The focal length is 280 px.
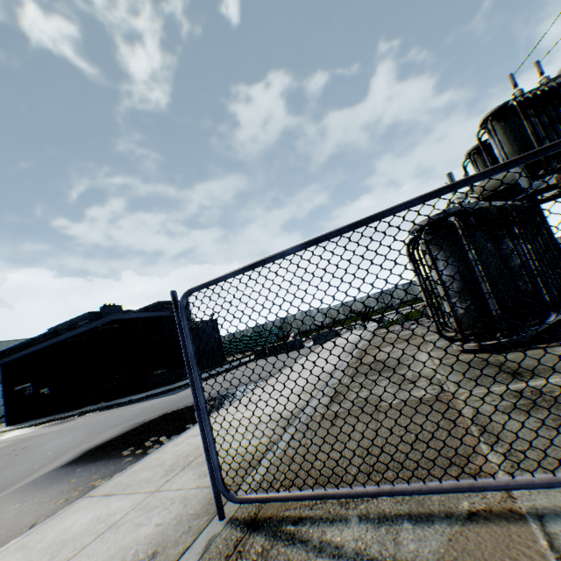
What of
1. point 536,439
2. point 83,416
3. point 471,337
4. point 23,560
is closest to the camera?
point 536,439

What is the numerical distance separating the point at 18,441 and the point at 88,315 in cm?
1548

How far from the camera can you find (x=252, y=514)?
2.54 m

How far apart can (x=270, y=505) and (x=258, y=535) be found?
0.36 metres

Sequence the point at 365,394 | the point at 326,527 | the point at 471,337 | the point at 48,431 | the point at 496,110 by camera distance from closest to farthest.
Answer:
the point at 326,527
the point at 365,394
the point at 471,337
the point at 496,110
the point at 48,431

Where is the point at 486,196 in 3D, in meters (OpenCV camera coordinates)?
(5.43, -2.21, 7.41)

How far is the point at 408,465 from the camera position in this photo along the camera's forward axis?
2.61m

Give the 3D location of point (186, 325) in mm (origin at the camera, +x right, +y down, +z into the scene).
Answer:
(-965, 462, 2871)

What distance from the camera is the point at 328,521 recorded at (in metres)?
2.18

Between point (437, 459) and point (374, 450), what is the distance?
67 centimetres

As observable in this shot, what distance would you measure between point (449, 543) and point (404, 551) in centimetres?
27

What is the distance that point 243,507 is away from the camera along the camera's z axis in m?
2.68

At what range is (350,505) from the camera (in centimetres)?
229

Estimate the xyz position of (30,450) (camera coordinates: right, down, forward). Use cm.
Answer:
(-946, 644, 1060)

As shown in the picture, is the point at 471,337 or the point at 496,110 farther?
the point at 496,110

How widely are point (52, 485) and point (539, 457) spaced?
805 cm

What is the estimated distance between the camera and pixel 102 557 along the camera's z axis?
2.54 metres

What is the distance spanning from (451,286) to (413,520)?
5060 mm

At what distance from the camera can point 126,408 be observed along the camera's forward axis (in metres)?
15.2

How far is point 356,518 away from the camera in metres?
2.12

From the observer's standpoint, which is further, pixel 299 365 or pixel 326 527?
pixel 299 365

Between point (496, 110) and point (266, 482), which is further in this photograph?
point (496, 110)

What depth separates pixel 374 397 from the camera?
4770 millimetres
